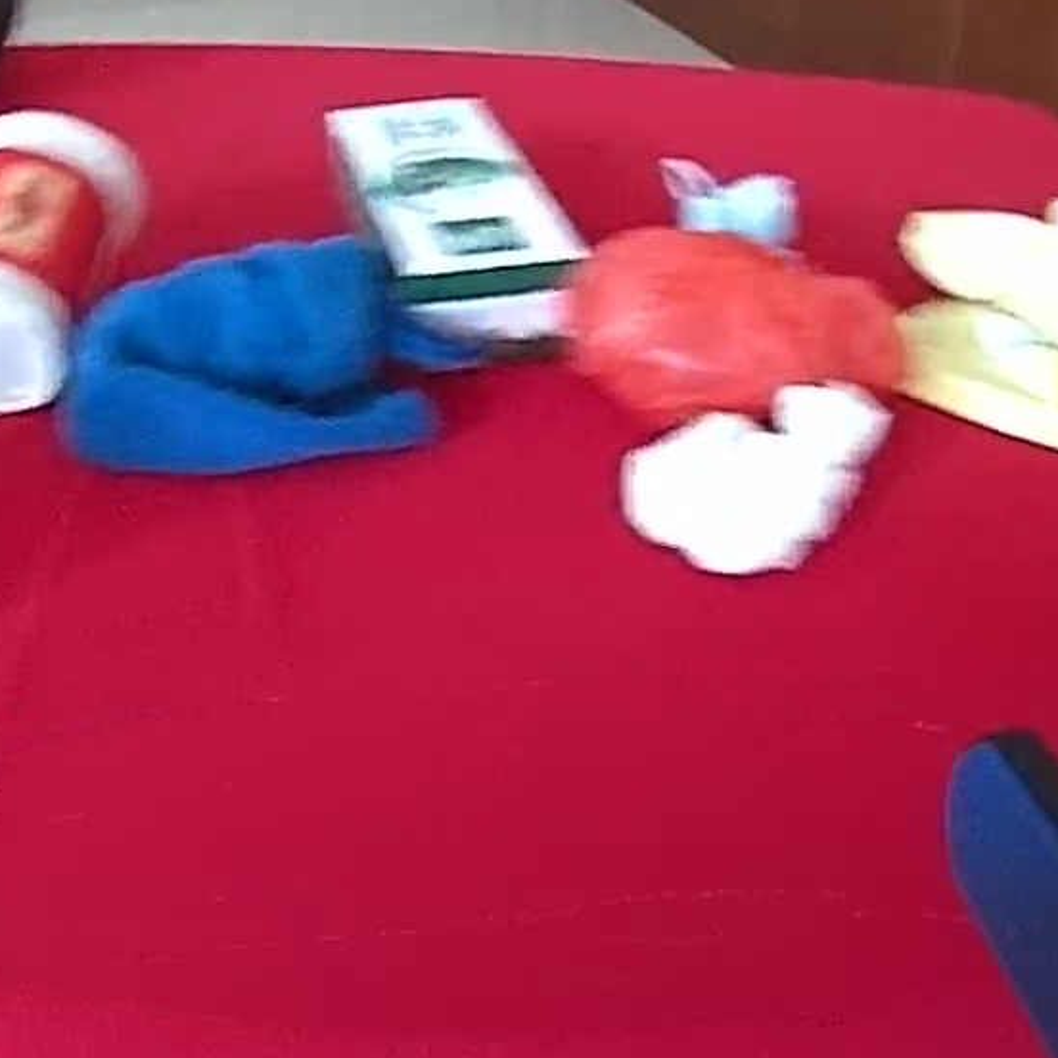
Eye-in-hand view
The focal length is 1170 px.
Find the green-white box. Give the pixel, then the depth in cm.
x=451, y=219, 37.0 centimetres
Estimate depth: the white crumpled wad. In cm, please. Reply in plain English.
About 28.7 centimetres from the camera.
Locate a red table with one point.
x=478, y=821
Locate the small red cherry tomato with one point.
I'd need a view that shows the small red cherry tomato, and this one doesn't.
